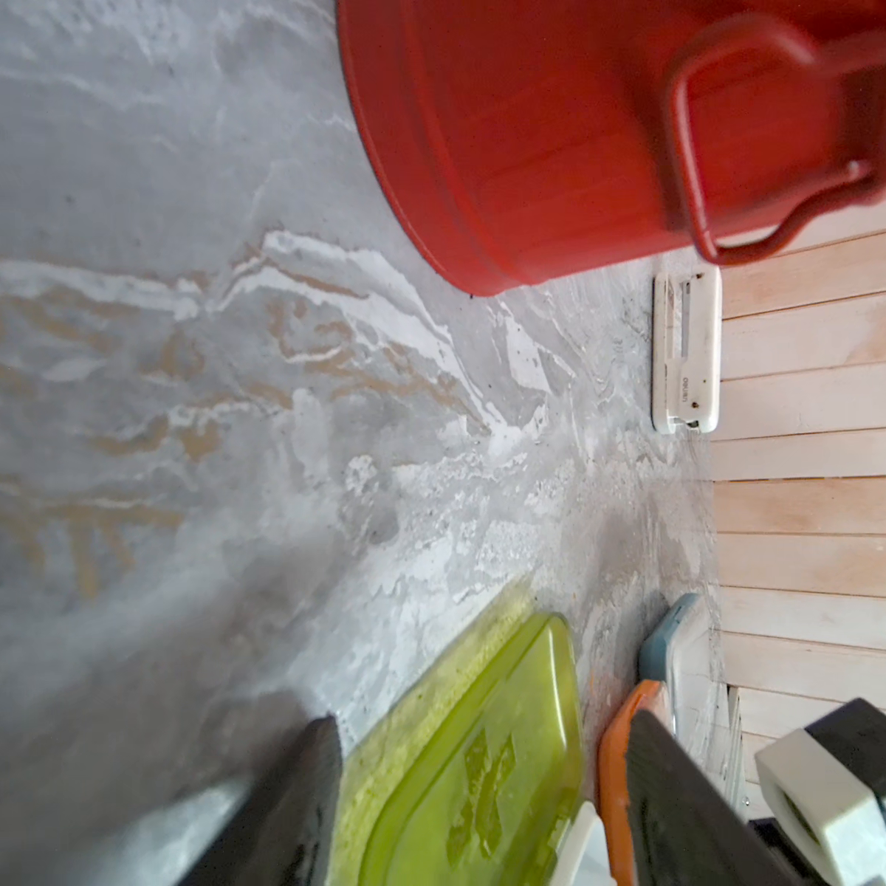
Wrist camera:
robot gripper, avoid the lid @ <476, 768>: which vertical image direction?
Up
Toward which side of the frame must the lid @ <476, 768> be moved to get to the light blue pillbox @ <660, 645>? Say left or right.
Right
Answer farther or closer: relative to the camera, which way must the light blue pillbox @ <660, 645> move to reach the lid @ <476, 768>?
Closer
